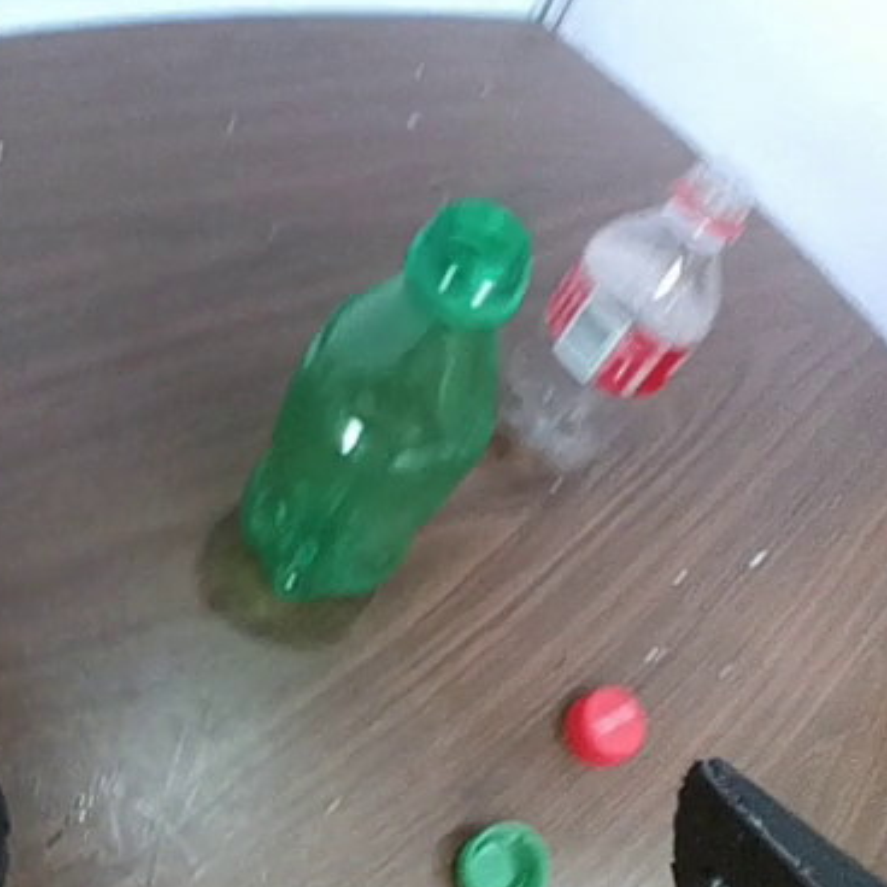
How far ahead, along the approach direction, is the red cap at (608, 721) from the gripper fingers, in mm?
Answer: About 143 mm.
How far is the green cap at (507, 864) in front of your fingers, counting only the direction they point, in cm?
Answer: About 9.4 cm.
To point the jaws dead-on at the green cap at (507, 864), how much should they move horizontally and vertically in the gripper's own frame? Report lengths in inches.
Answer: 2.3 in to the right and 6.4 in down.
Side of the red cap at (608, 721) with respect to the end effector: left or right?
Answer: Right.
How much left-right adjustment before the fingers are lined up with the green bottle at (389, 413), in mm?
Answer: 12 mm to the right.
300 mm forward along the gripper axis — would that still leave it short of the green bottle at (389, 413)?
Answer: Nope.
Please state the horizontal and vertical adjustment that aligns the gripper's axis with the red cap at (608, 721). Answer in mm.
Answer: 103 mm to the right and 142 mm down.
